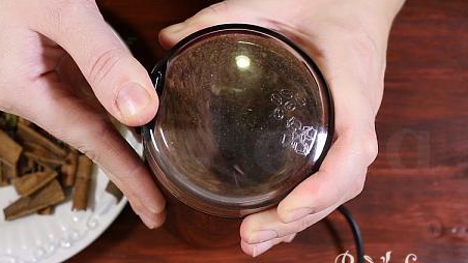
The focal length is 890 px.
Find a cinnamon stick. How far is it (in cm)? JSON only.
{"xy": [35, 201], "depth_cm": 60.6}
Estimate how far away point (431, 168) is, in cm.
62.3
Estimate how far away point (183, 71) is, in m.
0.453
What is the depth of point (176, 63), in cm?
45.5
